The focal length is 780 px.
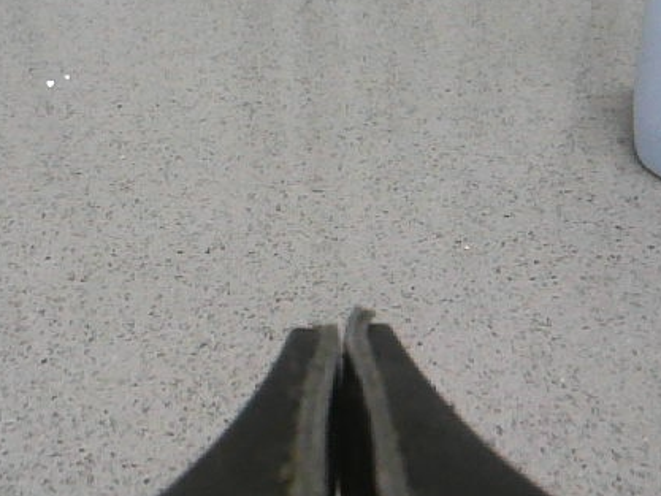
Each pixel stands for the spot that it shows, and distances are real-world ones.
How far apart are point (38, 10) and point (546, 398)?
0.464m

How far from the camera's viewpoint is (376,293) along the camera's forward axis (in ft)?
1.169

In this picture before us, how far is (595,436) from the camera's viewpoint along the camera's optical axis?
300 mm

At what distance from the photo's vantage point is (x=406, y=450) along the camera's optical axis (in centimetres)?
7.9

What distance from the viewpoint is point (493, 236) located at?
1.243ft

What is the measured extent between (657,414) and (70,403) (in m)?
0.232

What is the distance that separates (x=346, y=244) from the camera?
380 mm

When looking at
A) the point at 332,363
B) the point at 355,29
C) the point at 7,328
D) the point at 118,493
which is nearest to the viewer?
the point at 332,363

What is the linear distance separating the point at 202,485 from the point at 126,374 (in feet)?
0.894

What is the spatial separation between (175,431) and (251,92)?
240mm

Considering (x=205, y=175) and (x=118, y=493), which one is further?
(x=205, y=175)

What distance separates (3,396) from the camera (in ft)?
1.076

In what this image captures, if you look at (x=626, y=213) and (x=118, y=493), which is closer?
(x=118, y=493)

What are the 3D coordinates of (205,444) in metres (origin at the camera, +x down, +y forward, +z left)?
(0.075, 0.306, 0.048)

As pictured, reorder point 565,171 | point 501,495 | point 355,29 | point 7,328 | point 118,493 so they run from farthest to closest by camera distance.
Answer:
1. point 355,29
2. point 565,171
3. point 7,328
4. point 118,493
5. point 501,495

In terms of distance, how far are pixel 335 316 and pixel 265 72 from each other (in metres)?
0.213

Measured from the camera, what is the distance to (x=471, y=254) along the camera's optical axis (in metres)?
0.371

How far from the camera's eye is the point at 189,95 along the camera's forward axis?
482 mm

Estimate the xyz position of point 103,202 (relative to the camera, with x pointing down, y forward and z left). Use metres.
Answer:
(-0.025, 0.413, 0.120)

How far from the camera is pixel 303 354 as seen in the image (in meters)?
0.105

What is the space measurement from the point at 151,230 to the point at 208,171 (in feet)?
0.169

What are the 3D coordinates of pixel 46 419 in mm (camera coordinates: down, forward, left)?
(68, 319, 113)

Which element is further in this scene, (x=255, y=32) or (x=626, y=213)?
(x=255, y=32)
